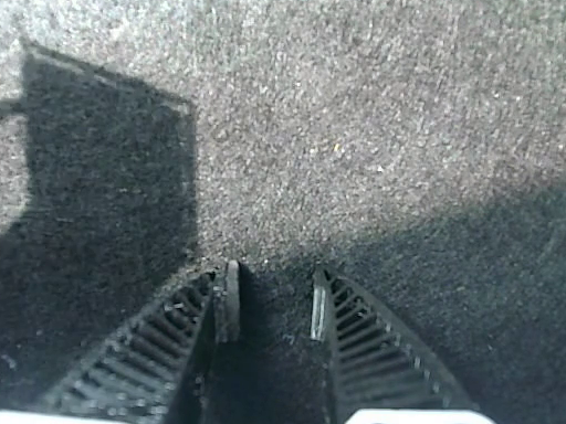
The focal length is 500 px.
In this image, the depth of the point at (115, 223) is roughly 14.7 cm.
The point at (127, 31) lies at roughly 14.1 cm from the camera.
The z-distance from the camera to the point at (21, 351) is 15.1 cm.
From where the picture was taken, the point at (233, 340) is about 14.8 cm away.
The point at (109, 311) sits 14.9 cm from the camera.
The point at (552, 103) has a depth from the camera of 14.1 cm.
